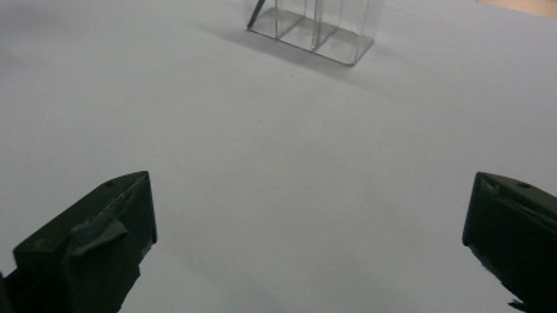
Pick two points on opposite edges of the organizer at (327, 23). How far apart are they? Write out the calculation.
Physical span ≈ 12.9 cm
Opposite edges: (248, 29), (376, 29)
Apparent span = 376 − 248 = 128 px
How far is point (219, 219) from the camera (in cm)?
20.4
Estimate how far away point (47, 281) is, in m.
0.06
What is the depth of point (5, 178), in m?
0.22
